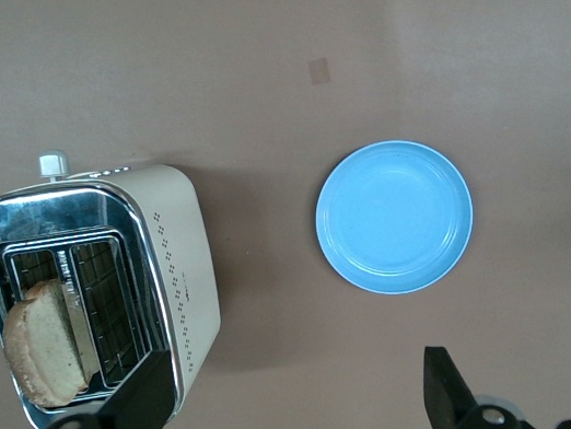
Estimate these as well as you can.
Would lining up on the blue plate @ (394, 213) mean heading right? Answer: yes
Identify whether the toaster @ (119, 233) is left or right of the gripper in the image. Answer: left
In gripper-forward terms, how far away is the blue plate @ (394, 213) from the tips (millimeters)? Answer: 387 millimeters
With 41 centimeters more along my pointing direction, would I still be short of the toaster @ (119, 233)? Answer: no
